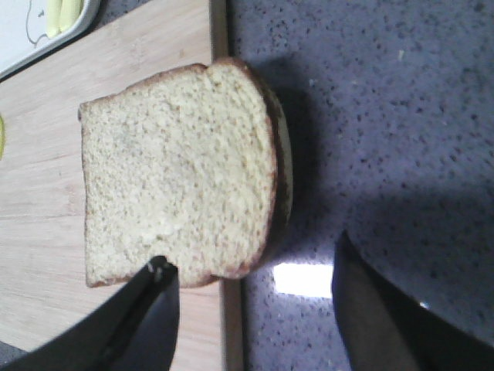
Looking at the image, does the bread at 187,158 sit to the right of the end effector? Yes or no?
No.
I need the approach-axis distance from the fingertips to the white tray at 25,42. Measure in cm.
Around 28.9 centimetres.
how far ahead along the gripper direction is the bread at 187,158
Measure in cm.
Around 9.0 centimetres.
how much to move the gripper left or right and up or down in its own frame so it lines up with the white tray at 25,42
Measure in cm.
Left by 21.5 centimetres / up by 6.2 centimetres.
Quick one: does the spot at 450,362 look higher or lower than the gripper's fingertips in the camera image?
Lower.
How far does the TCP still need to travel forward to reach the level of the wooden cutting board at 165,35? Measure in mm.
Around 153 millimetres.
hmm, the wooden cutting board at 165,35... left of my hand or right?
Left.
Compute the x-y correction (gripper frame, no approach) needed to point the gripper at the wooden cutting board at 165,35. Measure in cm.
Left by 5.3 centimetres / up by 7.0 centimetres.
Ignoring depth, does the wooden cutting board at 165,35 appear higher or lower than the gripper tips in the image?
Higher.
